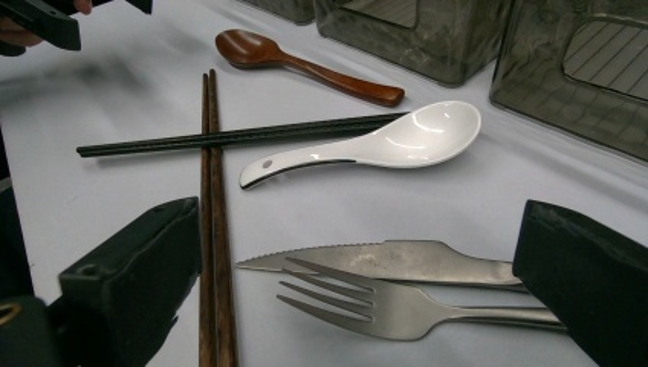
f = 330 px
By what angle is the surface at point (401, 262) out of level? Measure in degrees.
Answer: Around 2 degrees
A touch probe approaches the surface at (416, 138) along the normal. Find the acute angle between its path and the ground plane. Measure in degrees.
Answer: Around 79 degrees
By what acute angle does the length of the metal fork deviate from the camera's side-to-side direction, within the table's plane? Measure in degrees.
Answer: Around 16 degrees
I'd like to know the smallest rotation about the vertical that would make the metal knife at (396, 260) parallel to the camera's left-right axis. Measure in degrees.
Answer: Around 9 degrees
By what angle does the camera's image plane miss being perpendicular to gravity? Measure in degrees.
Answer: Around 42 degrees
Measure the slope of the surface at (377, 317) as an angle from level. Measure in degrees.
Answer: Around 2 degrees
